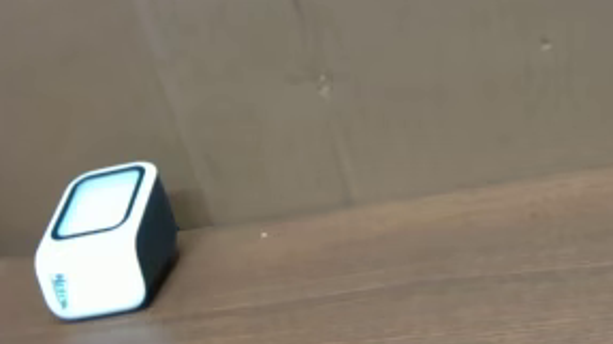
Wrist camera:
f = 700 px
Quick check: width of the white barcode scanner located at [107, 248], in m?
Something like 0.116m.

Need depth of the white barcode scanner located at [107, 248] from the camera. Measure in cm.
The camera is 55.0cm from the white barcode scanner located at [107, 248].

